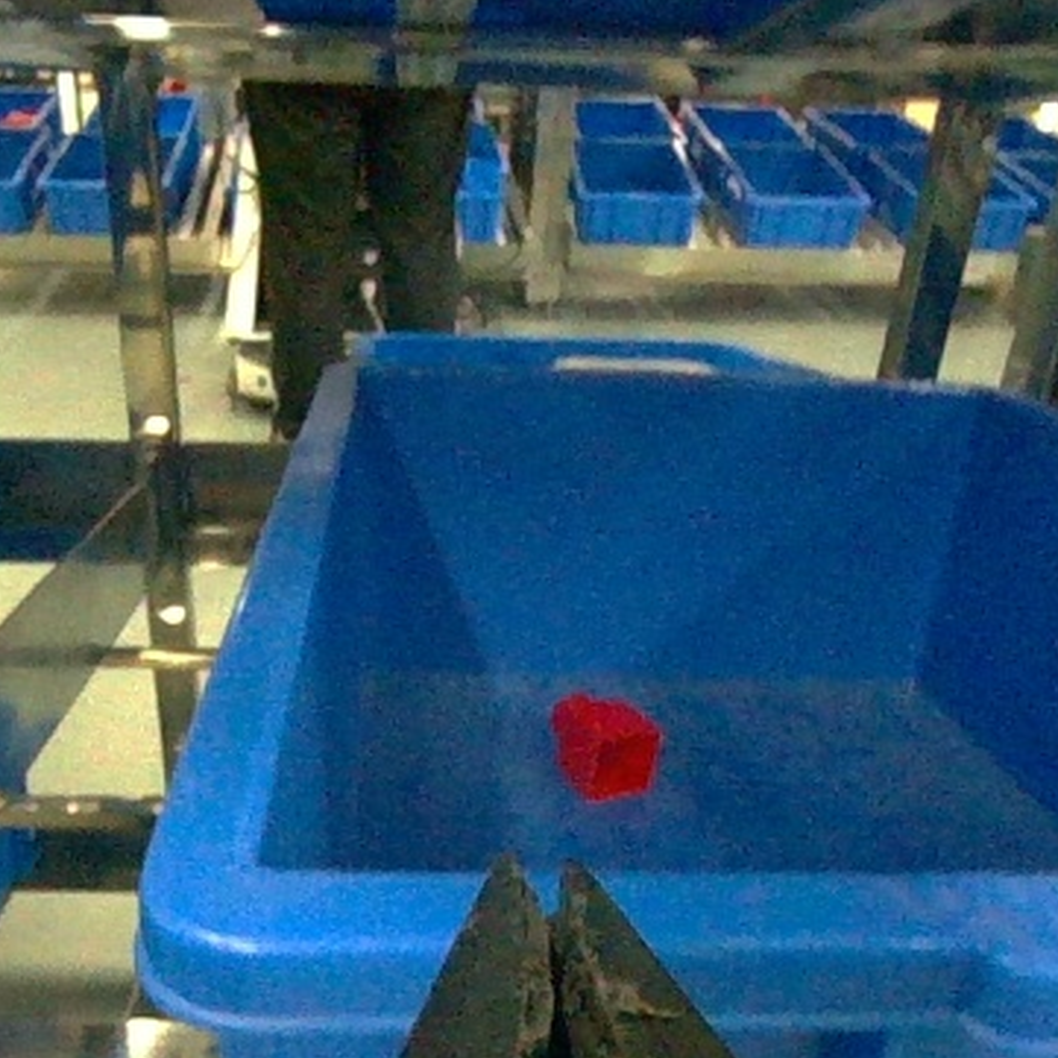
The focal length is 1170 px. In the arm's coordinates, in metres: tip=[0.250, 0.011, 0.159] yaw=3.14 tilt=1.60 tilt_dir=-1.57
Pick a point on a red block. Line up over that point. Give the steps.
Red block: pixel (605, 742)
Spot straight below the gripper: below the picture
Error right in the picture ~ 0.068 m
Error up in the picture ~ 0.353 m
Picture right, in the arm's axes = (cos(yaw), sin(yaw)) = (cos(3.14), sin(3.14)) = (-1.000, 0.002)
Picture up, in the arm's axes = (-sin(yaw), cos(yaw)) = (-0.002, -1.000)
Move = error right * picture right + error up * picture up = 0.068 * (-1.000, 0.002) + 0.353 * (-0.002, -1.000) = (-0.069, -0.353) m
New position = tip + move = (0.250, 0.011) + (-0.069, -0.353) = (0.181, -0.342) m
Length of the move = sqrt((-0.069)**2 + (-0.353)**2) = 0.360 m
Lined up to begin with (within 0.02 m)? 0.360 >= 0.02, so no
